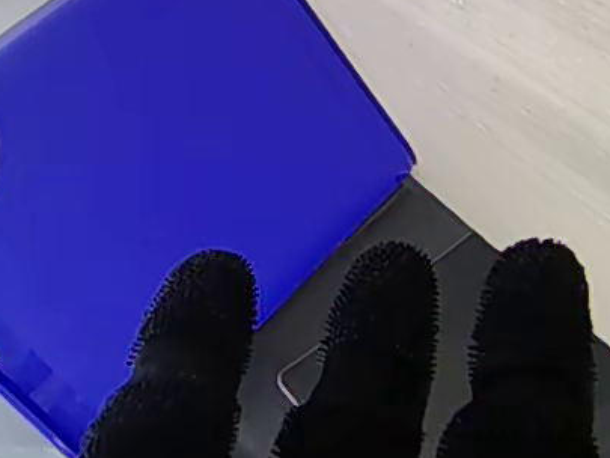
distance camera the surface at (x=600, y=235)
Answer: Looks like 0.329 m.
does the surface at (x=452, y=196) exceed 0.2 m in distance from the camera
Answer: Yes
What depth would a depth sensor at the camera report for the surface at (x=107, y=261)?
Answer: 0.411 m.
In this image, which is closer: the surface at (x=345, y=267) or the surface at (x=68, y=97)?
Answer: Looks like the surface at (x=68, y=97).
